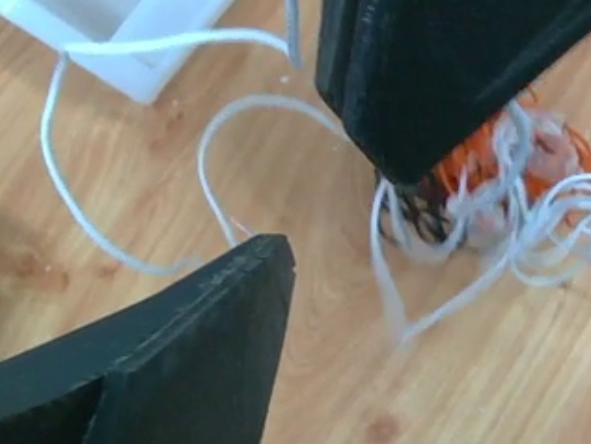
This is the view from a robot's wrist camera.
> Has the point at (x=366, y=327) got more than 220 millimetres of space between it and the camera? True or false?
True.
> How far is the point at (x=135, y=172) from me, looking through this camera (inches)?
15.3 inches.
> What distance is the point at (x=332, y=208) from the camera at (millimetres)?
366 millimetres.
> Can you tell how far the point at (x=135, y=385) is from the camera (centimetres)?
9.4 centimetres.
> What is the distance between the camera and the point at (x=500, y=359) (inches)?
13.5 inches.
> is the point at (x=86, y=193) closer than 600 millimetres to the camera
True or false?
True.
